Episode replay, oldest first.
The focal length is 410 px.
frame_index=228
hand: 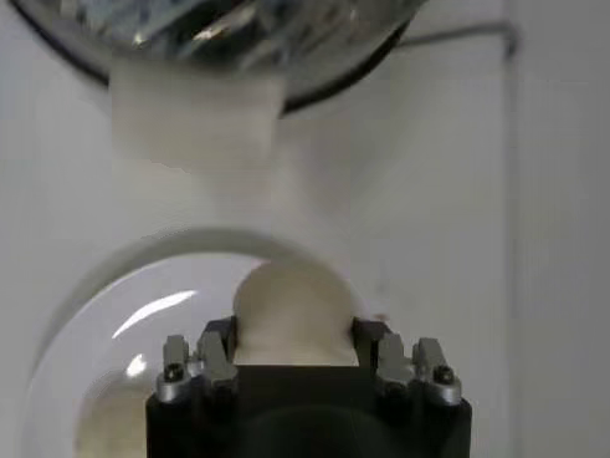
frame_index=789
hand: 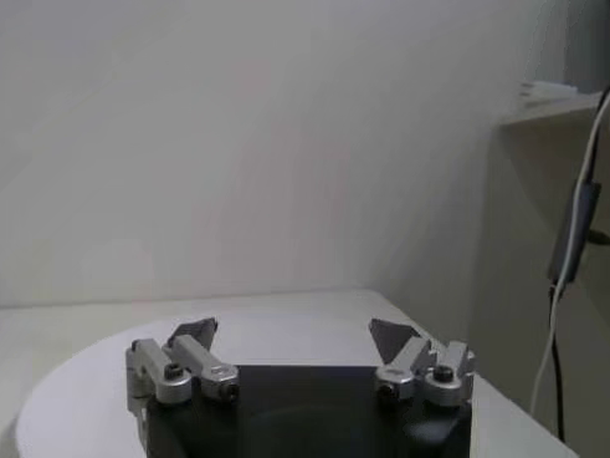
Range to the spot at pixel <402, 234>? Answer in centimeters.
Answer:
The depth is 73.1 cm.
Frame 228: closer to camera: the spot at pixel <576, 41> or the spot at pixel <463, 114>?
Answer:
The spot at pixel <576, 41>, it seems.
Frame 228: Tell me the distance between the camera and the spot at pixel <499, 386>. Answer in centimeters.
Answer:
The depth is 46.2 cm.
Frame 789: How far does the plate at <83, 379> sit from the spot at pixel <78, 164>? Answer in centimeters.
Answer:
approx 37.6 cm
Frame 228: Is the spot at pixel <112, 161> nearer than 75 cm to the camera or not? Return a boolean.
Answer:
true
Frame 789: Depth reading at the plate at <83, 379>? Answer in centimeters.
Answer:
About 35.6 cm from the camera.
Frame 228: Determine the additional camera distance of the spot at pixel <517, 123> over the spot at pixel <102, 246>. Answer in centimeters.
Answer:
by 7.5 cm
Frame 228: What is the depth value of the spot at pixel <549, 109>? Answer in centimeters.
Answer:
Somewhere near 44.4 cm.
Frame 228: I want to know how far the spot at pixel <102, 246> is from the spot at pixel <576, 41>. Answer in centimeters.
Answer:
Best guess: 52.5 cm.
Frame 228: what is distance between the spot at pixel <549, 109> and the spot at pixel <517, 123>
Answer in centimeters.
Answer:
That's roughly 3.6 cm.
